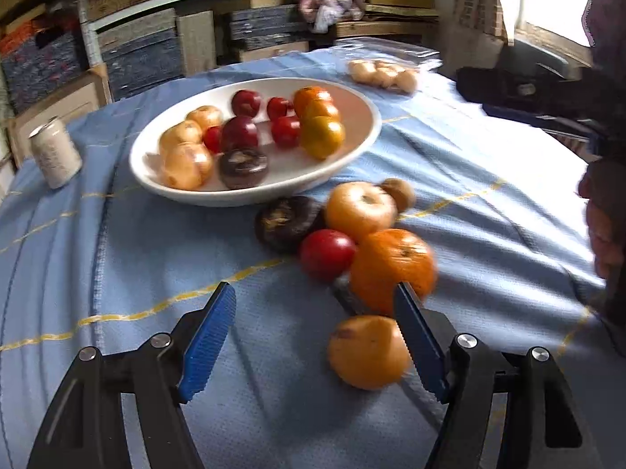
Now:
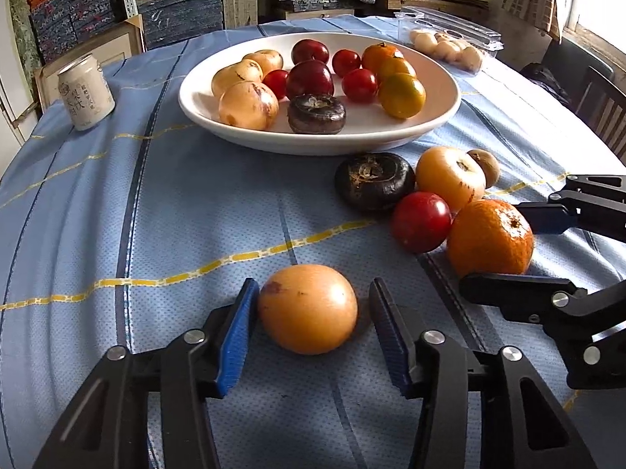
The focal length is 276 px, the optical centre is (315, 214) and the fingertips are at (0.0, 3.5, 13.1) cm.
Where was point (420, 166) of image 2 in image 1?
[329, 205]
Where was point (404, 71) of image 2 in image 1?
[322, 114]
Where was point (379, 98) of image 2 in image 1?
[302, 142]
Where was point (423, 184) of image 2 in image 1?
[329, 221]
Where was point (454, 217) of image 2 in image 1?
[357, 248]
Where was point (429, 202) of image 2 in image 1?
[329, 239]
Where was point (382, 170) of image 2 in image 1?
[293, 213]
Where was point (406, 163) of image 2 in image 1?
[316, 203]
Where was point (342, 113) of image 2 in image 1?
[263, 164]
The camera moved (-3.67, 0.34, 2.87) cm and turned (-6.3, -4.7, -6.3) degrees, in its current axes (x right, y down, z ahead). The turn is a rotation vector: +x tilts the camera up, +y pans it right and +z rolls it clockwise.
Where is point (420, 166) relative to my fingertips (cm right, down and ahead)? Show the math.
Same point in image 1: (329, 205)
Lens distortion: too large to triangulate
Depth ≈ 14.7 cm
Right of the camera ≈ 5.9 cm
Down from the camera ≈ -2.7 cm
From the fingertips = (right, down, depth) - fingertips = (5.9, -2.7, 14.7) - (0.0, 3.5, 13.1) = (5.9, -6.2, 1.6) cm
Would the fingertips close on that exact spot? no
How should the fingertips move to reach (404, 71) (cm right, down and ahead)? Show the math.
Same point in image 1: (322, 114)
Lens distortion: too large to triangulate
Depth ≈ 20.7 cm
Right of the camera ≈ 7.7 cm
Down from the camera ≈ -12.4 cm
From the fingertips = (right, down, depth) - fingertips = (7.7, -12.4, 20.7) - (0.0, 3.5, 13.1) = (7.7, -15.9, 7.6) cm
Would the fingertips close on that exact spot? no
